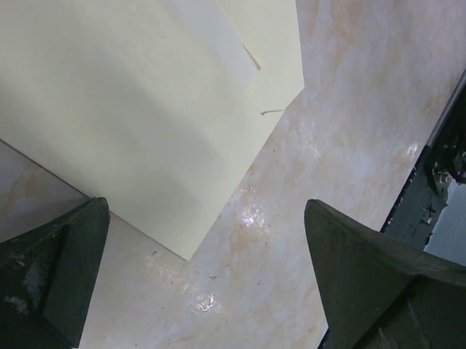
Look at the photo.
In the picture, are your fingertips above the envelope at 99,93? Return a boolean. false
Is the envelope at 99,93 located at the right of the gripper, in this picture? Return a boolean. false
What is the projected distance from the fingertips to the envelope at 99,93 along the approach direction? 0.03 m
